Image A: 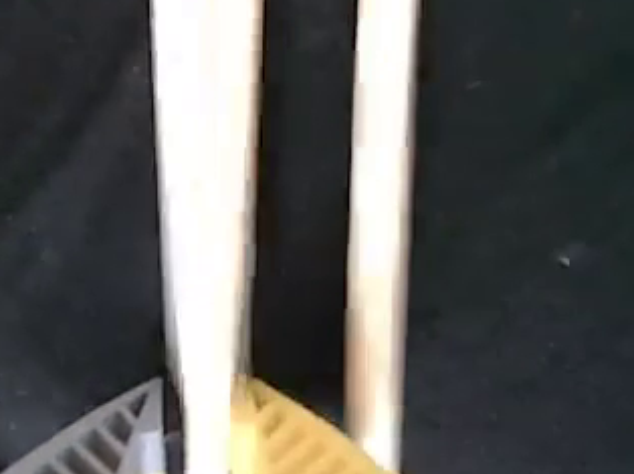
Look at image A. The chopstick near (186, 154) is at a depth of 0.12 meters.
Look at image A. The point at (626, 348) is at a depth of 0.13 meters.
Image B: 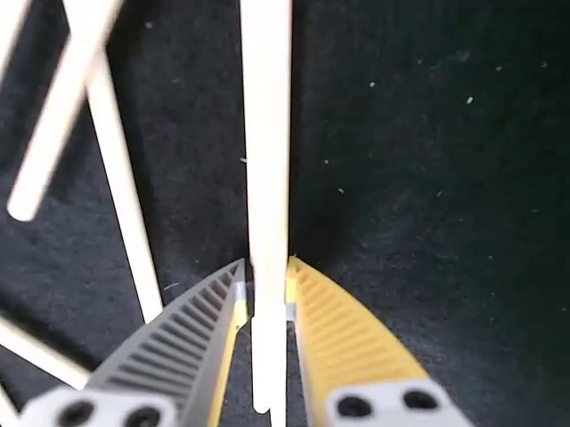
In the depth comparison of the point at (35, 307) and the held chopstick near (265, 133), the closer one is the held chopstick near (265, 133).
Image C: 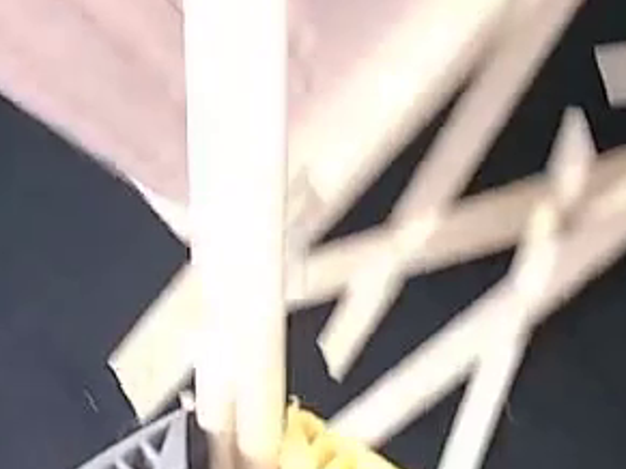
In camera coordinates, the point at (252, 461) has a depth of 0.12 meters.
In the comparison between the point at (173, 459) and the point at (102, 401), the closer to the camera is the point at (173, 459).
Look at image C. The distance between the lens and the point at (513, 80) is 0.31 meters.
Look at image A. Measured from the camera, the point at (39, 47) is 0.11 meters away.
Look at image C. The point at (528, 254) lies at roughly 0.29 meters from the camera.
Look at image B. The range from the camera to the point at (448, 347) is 0.13 meters.
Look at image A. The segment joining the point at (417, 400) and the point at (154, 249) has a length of 0.04 meters.
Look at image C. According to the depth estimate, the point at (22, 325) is 0.33 meters from the camera.
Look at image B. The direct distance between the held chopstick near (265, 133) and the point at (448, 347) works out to 0.09 meters.
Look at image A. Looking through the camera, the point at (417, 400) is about 0.13 meters away.
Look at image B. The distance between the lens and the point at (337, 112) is 0.10 meters.
